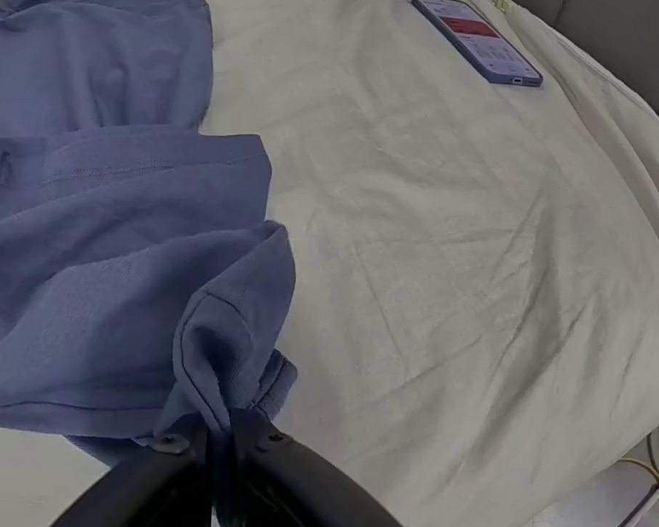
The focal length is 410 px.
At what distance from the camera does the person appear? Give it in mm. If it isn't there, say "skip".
skip

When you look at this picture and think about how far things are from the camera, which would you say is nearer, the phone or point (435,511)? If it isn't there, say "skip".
Point (435,511).

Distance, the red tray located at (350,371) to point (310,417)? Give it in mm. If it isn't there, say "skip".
skip

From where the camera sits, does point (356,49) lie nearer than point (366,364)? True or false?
False.

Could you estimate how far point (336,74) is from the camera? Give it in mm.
288 millimetres.

